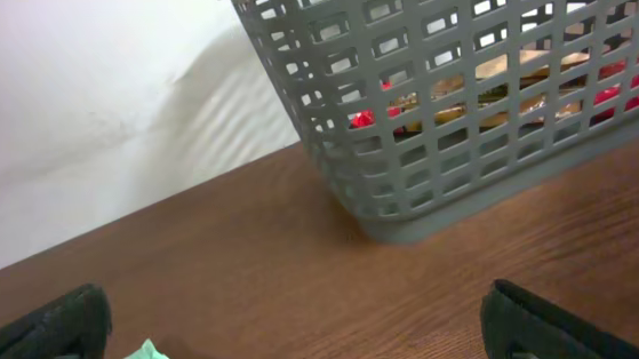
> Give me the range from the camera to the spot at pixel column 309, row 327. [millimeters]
308 mm
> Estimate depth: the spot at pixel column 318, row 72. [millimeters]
240 mm
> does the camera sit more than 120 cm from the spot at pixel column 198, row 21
nope
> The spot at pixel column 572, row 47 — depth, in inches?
11.0 in
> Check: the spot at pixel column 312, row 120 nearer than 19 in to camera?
yep
